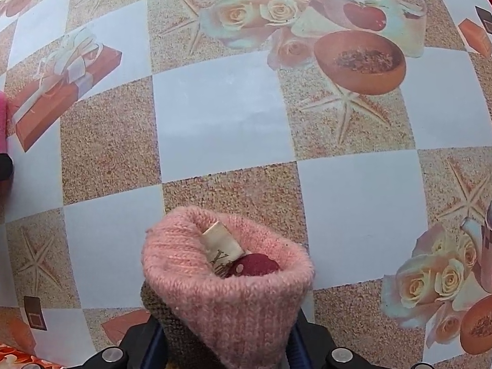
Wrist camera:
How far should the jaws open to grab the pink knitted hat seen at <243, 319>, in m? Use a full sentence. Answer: From the image, the width of the pink knitted hat seen at <243, 319> is estimated at 0.052 meters.
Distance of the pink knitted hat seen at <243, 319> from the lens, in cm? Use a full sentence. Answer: The pink knitted hat seen at <243, 319> lies at roughly 7.9 centimeters from the camera.
